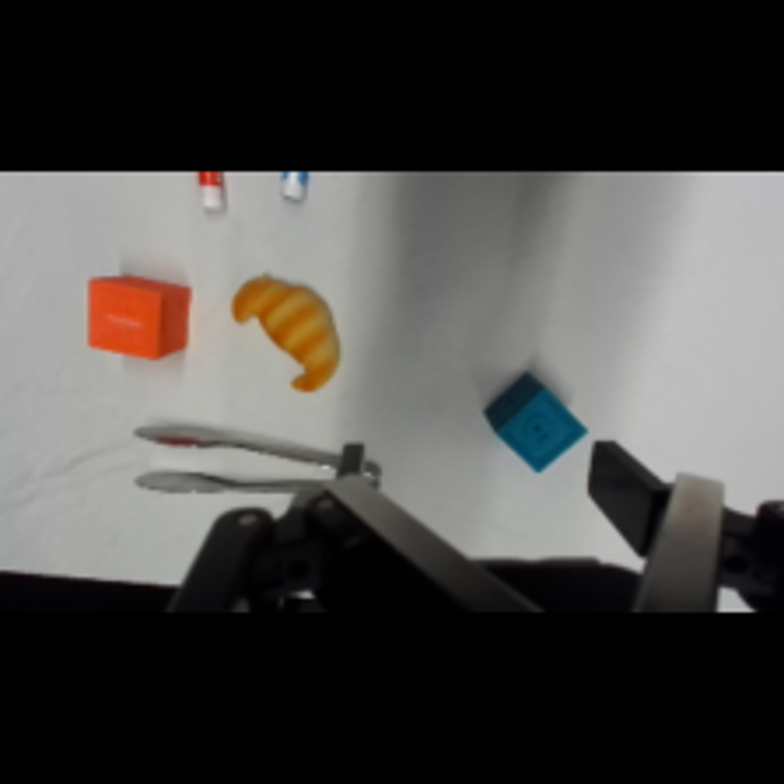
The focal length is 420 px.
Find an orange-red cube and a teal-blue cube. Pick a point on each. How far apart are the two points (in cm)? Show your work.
Orange-red cube: at (134, 316), depth ≈ 33.0 cm
Teal-blue cube: at (526, 418), depth ≈ 34.8 cm
Difference in the image plane ≈ 32.2 cm
Depth difference = 34.8 - 33.0 = 1.8 cm
Total distance = sqrt(difference in the image plane^2 + depth difference^2) = sqrt(32.2^2 + 1.8^2) = 32.3 cm
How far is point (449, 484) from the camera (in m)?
0.426
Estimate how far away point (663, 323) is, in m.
0.379
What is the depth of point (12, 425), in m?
0.410
